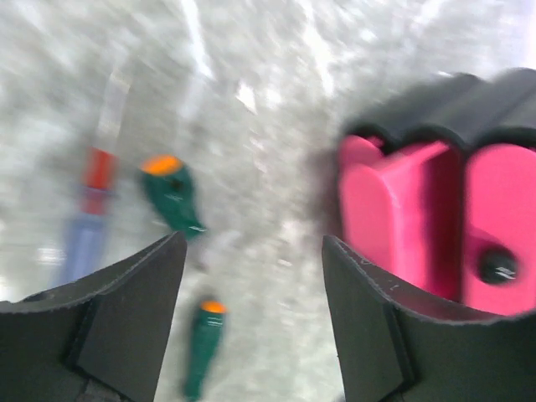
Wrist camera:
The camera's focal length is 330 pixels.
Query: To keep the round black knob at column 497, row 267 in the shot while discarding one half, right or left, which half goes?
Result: Left
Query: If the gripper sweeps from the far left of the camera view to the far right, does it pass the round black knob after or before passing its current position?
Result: After
